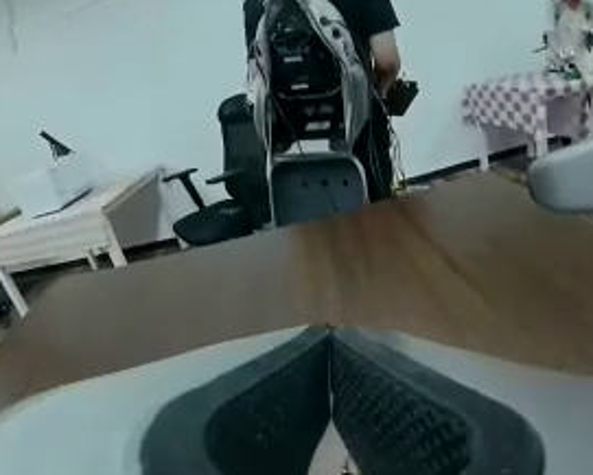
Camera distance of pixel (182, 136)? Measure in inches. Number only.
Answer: 93.7
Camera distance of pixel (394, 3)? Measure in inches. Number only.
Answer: 77.8
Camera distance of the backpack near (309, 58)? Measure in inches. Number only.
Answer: 30.4
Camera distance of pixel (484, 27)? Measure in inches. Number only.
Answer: 80.2
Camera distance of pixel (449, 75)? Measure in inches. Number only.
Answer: 86.9
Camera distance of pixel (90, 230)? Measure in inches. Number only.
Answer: 65.3
